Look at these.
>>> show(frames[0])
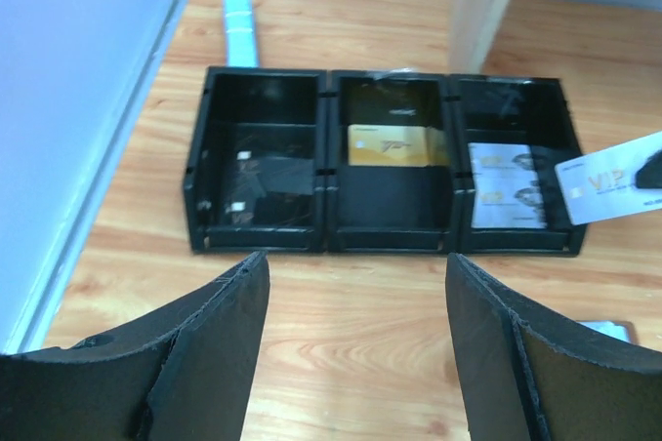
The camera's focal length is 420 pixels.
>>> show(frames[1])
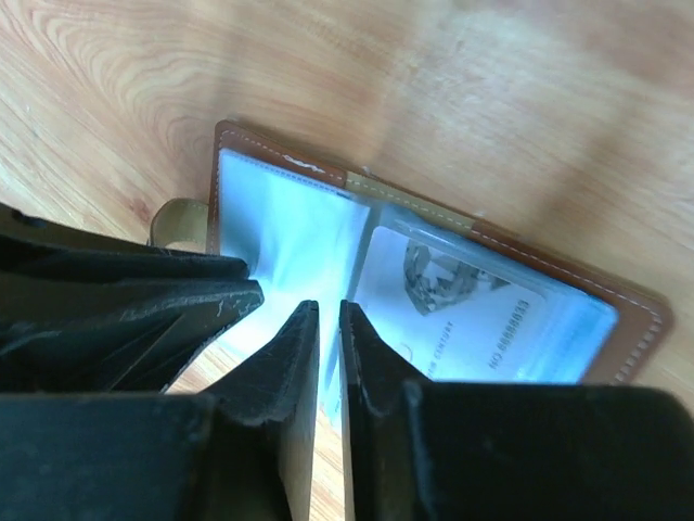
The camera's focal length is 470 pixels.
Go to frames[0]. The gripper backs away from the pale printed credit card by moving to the left.
